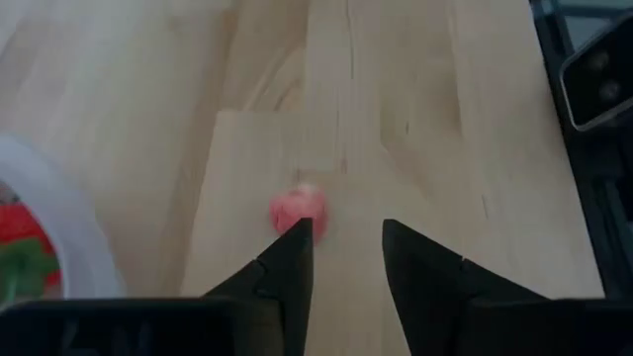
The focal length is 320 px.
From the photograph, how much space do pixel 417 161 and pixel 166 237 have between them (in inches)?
5.70

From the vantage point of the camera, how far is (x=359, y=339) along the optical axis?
15.0 centimetres

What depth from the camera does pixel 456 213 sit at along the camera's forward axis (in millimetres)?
177

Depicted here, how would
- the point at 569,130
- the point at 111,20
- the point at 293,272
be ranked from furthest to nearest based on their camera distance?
the point at 111,20, the point at 569,130, the point at 293,272

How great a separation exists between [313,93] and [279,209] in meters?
0.085

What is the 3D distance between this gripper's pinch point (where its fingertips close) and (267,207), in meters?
0.075

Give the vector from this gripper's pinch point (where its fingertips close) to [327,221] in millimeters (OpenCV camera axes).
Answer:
(-5, 2, 61)

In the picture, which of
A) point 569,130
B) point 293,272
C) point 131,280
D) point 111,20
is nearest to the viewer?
point 293,272

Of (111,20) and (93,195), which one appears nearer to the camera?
(93,195)

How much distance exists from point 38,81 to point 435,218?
255mm

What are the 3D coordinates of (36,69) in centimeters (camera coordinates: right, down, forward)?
(-18.1, -7.1, 20.2)

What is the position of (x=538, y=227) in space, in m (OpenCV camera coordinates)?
(0.121, 0.026, 0.175)

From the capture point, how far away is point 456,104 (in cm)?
20.6

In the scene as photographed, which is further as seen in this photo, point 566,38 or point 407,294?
point 566,38

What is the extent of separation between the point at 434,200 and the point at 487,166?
4.1 cm

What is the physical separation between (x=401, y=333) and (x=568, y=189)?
0.130 meters

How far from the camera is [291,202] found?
0.526 ft

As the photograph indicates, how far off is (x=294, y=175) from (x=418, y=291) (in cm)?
11.5

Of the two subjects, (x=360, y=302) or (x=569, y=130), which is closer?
(x=360, y=302)

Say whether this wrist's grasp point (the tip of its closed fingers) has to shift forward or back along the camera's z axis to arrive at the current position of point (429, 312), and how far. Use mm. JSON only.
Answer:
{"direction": "back", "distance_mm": 37}

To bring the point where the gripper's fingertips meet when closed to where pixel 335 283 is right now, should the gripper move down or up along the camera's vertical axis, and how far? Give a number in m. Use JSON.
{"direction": "down", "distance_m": 0.032}

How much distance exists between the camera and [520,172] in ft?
0.617

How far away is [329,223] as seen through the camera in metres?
0.171

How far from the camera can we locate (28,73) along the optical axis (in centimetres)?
20.1

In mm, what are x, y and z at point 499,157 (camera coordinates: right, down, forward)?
(109, -14, 191)

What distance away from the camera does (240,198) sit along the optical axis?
17.5cm

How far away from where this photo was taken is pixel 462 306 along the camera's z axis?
59 millimetres
